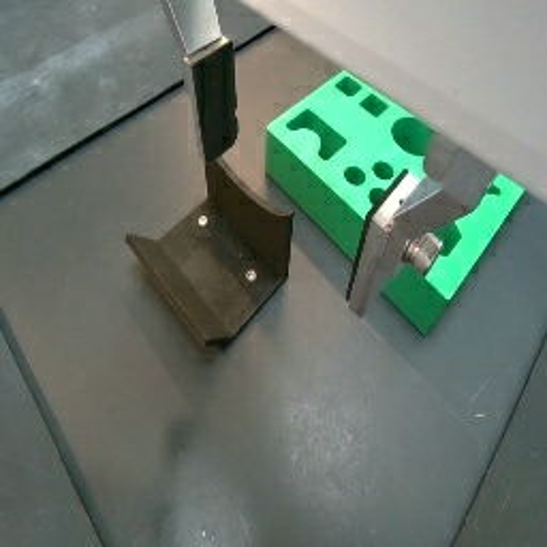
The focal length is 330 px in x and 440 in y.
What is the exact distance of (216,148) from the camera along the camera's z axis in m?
0.16

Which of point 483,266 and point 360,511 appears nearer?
point 360,511

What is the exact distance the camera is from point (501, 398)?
0.957 feet

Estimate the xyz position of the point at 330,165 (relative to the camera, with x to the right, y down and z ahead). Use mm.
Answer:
(65, -84, 345)

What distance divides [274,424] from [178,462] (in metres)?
0.08

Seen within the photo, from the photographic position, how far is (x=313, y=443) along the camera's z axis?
0.27 metres

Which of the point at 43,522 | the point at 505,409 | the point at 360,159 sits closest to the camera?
the point at 43,522

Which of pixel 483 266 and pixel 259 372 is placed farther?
pixel 483 266

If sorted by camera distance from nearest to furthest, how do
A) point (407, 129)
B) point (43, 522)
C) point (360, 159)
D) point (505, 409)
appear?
1. point (43, 522)
2. point (505, 409)
3. point (360, 159)
4. point (407, 129)

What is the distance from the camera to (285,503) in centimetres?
25.4

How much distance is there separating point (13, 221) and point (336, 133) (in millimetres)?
370

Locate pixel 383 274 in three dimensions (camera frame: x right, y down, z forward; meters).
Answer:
(0.043, 0.000, 0.124)

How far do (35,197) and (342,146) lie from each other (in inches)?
14.16

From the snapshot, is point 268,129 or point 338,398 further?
point 268,129

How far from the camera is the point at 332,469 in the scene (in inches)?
10.44

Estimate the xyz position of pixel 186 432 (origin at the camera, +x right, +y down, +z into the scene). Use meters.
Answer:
(-0.066, 0.099, 0.275)

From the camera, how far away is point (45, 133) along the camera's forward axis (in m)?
0.40

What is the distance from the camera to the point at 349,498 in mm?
256

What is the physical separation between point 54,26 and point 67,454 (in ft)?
1.25

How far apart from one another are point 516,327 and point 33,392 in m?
0.45

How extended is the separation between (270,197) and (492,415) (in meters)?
0.27

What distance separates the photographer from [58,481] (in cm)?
24.1

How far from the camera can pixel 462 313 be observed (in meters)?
0.33
